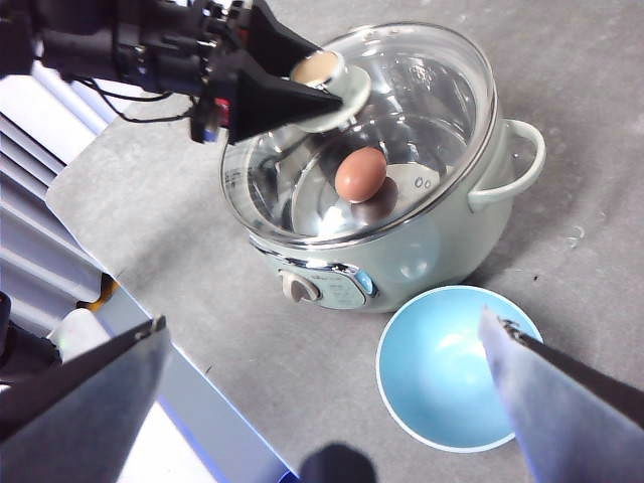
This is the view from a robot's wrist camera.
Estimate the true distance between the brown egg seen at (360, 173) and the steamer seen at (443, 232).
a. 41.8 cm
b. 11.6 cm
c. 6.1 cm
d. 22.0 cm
b. 11.6 cm
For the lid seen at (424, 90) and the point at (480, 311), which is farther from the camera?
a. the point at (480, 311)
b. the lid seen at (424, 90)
b. the lid seen at (424, 90)
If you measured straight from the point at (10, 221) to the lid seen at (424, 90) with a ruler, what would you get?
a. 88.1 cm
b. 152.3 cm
b. 152.3 cm
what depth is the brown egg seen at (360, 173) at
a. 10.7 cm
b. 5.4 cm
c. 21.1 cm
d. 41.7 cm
d. 41.7 cm
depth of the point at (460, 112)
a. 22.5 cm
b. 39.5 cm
b. 39.5 cm
